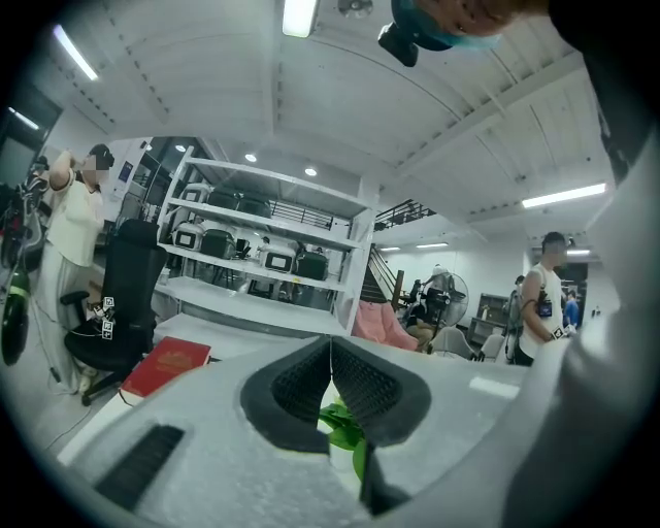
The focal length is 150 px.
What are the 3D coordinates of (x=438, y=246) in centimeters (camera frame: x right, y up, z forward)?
(365.8, 46.4, 461.3)

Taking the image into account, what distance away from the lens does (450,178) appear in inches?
77.52

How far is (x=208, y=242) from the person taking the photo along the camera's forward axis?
1231 mm

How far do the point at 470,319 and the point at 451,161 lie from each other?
152.28 inches

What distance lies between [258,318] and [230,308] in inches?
10.86

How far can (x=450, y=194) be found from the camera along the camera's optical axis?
2.335 m

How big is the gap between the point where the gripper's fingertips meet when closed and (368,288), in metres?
5.328

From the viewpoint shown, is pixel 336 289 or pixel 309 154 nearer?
pixel 336 289

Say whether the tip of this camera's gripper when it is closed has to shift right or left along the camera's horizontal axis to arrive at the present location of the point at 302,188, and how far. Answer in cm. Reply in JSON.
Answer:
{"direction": "left", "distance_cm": 27.1}

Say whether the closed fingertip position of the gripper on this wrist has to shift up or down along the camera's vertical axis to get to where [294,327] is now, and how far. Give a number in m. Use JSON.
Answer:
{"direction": "down", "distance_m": 0.520}

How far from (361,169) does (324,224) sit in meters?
4.946

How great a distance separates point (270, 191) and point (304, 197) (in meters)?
0.400

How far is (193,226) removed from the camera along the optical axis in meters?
1.228

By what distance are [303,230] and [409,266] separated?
17.938 ft

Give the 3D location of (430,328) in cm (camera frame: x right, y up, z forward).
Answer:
(162.0, -109.8, 214.1)

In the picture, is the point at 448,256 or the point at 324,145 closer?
the point at 324,145

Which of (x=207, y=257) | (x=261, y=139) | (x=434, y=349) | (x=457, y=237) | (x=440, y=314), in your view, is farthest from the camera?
(x=457, y=237)

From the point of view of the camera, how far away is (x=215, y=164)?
1082 millimetres

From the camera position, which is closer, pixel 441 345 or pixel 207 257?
pixel 207 257

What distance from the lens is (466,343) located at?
4.078ft

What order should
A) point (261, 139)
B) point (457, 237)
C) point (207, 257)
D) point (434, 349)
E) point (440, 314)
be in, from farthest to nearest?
point (457, 237)
point (440, 314)
point (261, 139)
point (434, 349)
point (207, 257)

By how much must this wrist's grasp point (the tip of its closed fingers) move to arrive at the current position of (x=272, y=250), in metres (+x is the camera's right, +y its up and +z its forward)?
(-0.539, 0.152, 1.273)

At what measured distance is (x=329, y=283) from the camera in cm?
138.5

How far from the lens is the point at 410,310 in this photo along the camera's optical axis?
8.643ft

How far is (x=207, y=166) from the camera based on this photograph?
43.29 inches

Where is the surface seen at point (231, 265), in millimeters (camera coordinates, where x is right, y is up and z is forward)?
(-820, -40, 1166)

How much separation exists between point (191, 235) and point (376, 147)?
8.283ft
